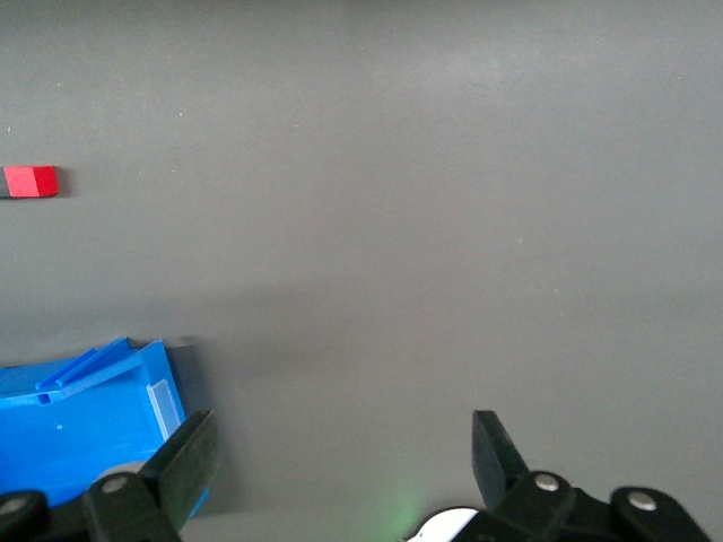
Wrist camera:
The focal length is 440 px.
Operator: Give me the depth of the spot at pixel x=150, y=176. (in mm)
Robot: Roughly 551 millimetres.
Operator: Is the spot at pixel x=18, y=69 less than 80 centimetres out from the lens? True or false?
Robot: true
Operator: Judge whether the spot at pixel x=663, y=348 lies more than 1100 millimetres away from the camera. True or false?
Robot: false
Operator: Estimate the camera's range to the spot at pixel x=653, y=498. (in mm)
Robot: Around 95 millimetres.
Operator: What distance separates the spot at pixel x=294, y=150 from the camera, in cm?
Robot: Looks like 54.0 centimetres.
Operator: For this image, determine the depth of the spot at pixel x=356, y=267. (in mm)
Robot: That's 581 millimetres.
